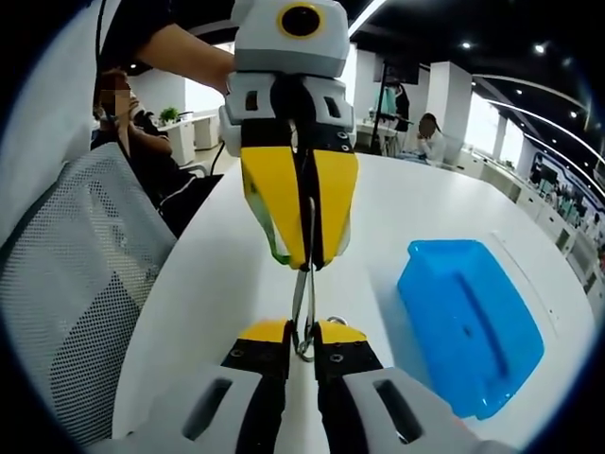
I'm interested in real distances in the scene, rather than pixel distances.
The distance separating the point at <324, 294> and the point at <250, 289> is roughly 7 cm.
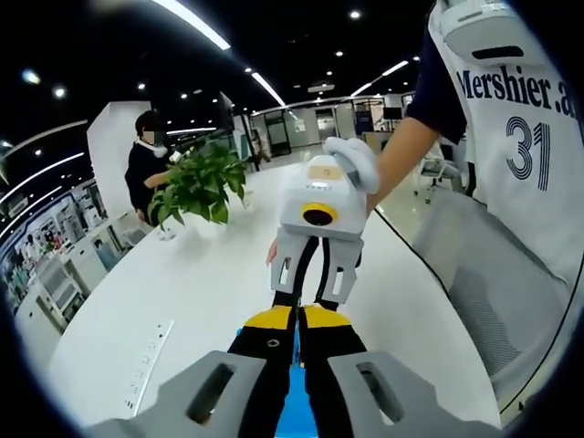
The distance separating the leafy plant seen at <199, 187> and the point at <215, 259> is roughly 23 cm.
